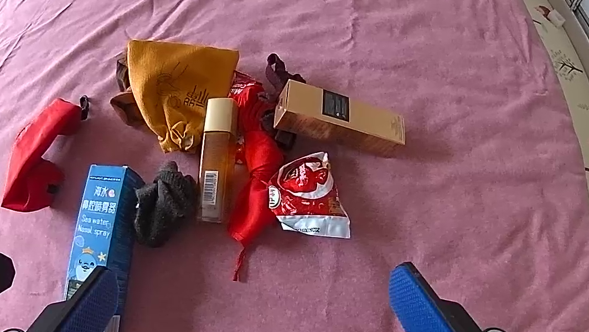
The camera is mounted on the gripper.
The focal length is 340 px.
If a bug swapped left and right in a detector, which object would it wrongly call the right one, the knitted sock at (168, 200) or the snack packet at (303, 195)? the knitted sock
Reading this image like a line of English text, which would you reach first, the snack packet at (303, 195) or the knitted sock at (168, 200)? the knitted sock
